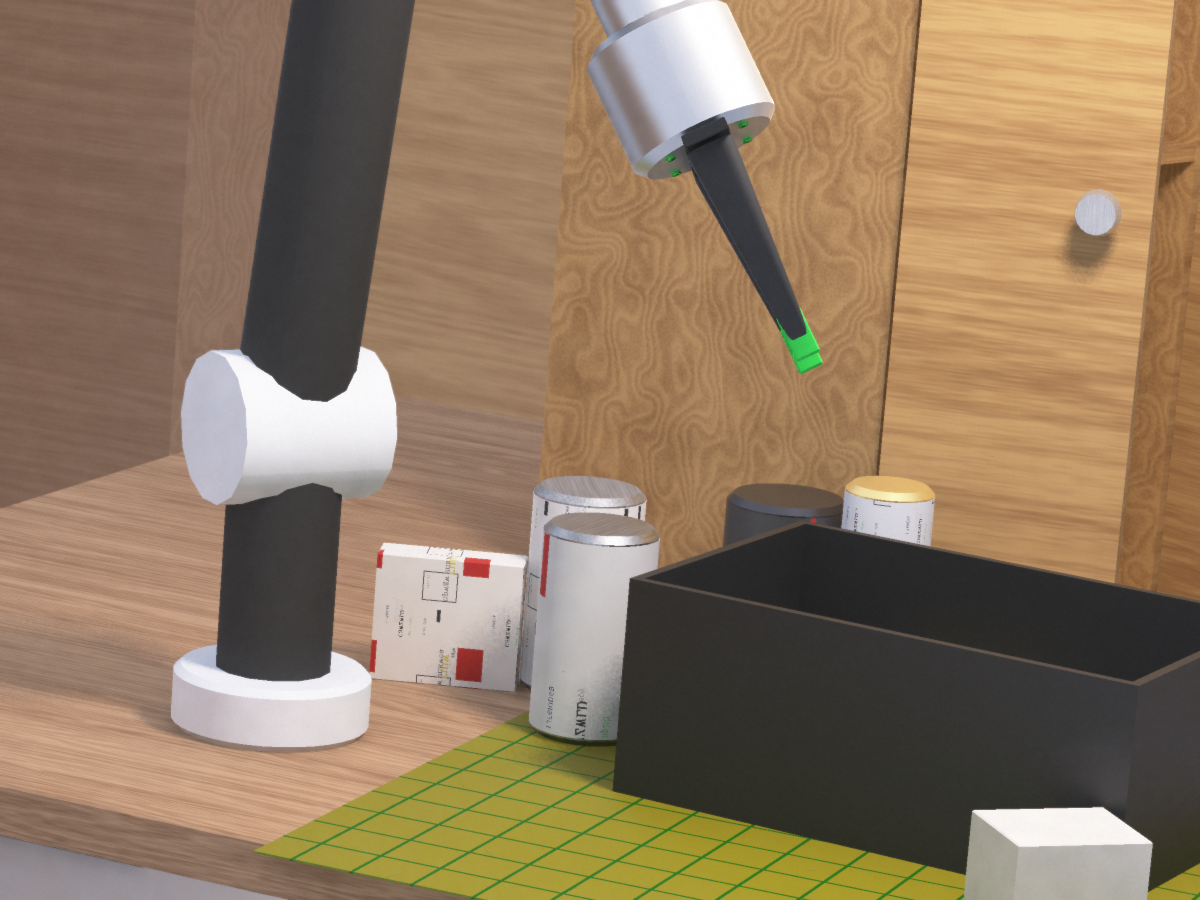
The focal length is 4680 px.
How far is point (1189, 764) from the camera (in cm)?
246.8
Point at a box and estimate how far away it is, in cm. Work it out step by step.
Pixel: (448, 617)
Opposite edges: (374, 610), (522, 624)
Span in pixels = √((522 - 374)² + (624 - 610)²) = 149 px
Real span ≈ 8.7 cm
Depth = focal length × real span / span in pixels = 4680 × 8.7 / 149 = 273.3 cm
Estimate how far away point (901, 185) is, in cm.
279.2
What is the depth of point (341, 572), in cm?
299.8
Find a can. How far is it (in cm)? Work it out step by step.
Pixel: (585, 623)
Opposite edges: (584, 745), (603, 513)
Span in pixels = √((603 - 584)² + (745 - 513)²) = 233 px
Real span ≈ 13.2 cm
Depth = focal length × real span / span in pixels = 4680 × 13.2 / 233 = 265.1 cm
